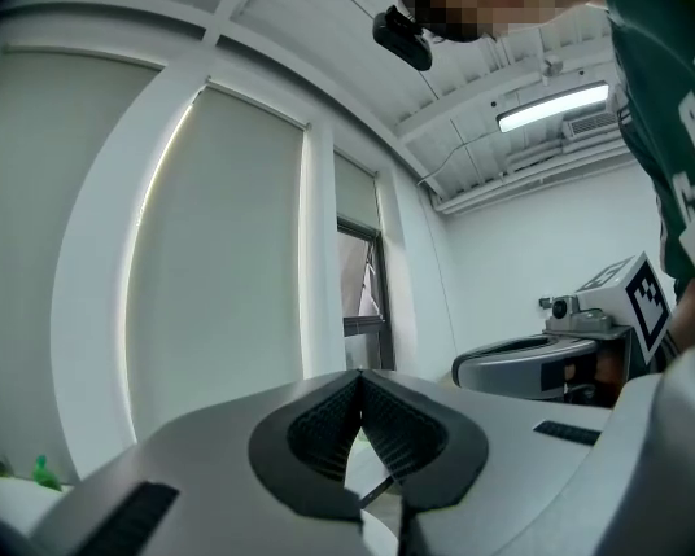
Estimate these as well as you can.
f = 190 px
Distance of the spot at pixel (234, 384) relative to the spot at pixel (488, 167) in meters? 3.007 m
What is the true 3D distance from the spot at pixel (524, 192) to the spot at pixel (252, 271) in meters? 2.938 m
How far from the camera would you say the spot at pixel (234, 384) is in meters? 0.670 m
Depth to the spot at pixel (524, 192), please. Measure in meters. 1.776 m
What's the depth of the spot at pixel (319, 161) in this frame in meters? 1.018 m
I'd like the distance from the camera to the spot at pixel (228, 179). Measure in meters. 0.790 m
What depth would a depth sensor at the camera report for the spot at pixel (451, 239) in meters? 2.430 m
